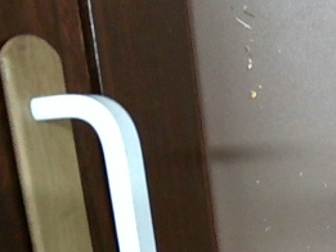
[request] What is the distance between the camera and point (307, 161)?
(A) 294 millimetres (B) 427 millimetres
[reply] (A)
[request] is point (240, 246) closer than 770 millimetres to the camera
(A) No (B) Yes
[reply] (B)
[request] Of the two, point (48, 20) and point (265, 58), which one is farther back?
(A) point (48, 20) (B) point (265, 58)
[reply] (B)
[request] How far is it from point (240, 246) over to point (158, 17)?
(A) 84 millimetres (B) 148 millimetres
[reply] (B)
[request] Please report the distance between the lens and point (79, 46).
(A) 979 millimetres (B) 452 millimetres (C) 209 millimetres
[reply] (C)
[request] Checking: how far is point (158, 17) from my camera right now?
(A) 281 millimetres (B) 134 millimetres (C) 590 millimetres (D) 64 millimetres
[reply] (A)
